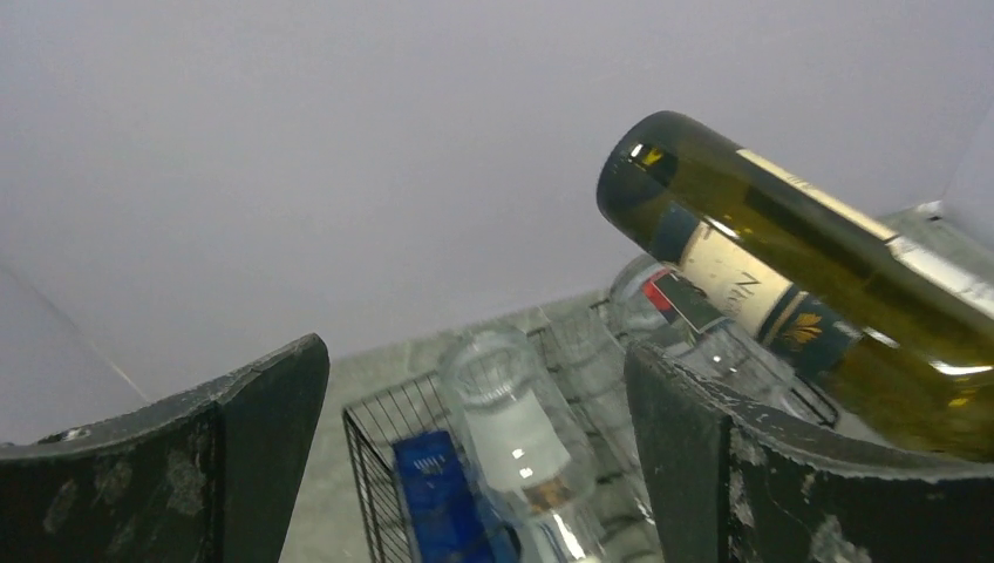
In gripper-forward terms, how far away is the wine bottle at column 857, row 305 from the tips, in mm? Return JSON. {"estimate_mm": 42}
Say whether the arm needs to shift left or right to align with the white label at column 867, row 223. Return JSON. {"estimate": "right"}
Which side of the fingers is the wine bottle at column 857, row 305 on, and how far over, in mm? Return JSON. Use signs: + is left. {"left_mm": -151}
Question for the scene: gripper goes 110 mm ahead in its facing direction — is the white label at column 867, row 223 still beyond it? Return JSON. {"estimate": false}
